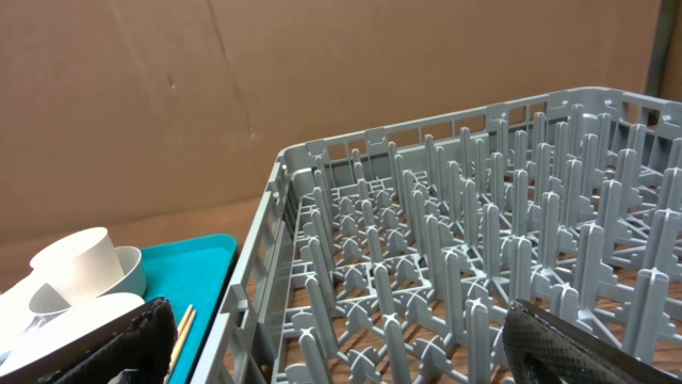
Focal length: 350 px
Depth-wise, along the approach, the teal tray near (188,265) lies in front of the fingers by 32.0 centimetres.
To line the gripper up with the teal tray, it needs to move 21.1 centimetres left.
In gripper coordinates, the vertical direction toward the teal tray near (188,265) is down.
